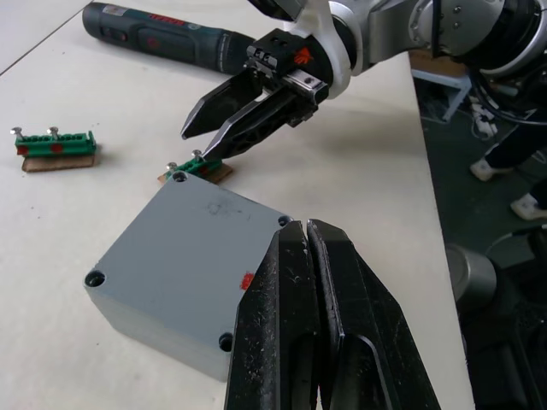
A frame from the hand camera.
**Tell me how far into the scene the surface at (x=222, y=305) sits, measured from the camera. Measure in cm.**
14.1

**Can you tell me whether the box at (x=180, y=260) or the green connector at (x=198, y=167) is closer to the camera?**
box

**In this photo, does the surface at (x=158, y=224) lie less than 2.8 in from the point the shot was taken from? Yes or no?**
No.

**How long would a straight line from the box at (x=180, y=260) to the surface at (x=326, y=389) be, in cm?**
10.1

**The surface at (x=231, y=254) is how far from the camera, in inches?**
6.2

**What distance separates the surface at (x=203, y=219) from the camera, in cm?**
16.7

